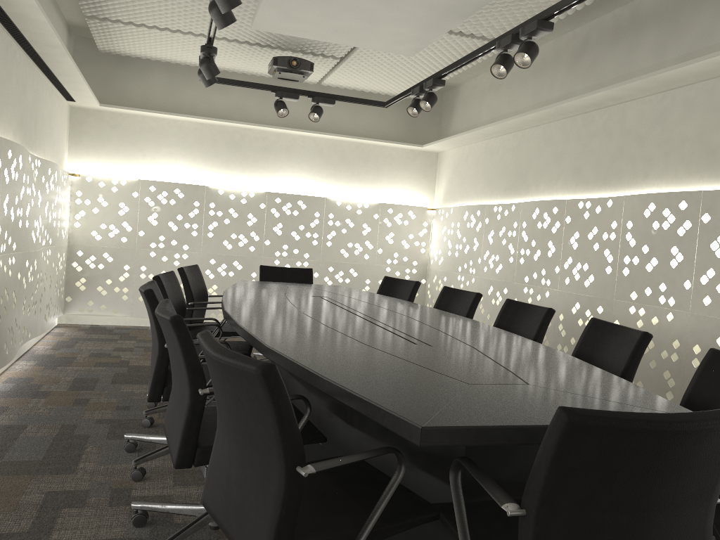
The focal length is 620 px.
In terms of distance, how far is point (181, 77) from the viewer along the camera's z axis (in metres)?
6.02

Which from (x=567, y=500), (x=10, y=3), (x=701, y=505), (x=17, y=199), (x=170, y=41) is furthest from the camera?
(x=170, y=41)

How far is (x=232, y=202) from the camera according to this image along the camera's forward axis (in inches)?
241

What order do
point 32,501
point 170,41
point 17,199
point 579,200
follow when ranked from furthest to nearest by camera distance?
point 170,41 → point 579,200 → point 17,199 → point 32,501

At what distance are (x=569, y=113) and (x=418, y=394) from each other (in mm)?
3560

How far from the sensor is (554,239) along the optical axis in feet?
14.9

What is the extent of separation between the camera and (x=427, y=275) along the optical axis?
6.75m

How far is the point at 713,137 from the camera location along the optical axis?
3.34m

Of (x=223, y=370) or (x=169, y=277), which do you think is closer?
(x=223, y=370)

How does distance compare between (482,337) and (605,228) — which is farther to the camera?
(605,228)

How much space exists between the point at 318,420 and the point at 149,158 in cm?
442

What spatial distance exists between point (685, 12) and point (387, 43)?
1.71 meters

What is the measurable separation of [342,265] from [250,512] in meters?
5.16

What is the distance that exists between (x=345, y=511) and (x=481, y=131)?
447 cm

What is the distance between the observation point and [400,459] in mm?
1359

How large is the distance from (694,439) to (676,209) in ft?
8.86

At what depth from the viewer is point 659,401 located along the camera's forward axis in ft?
5.26

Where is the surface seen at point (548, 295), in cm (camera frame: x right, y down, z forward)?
(142, 19, 470)

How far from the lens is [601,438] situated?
3.46 feet

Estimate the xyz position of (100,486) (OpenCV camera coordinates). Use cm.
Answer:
(-98, 82, 236)

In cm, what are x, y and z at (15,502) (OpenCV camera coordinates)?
(-120, 81, 218)

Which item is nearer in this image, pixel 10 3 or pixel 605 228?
pixel 10 3

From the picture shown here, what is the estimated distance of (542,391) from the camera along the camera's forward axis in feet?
5.25
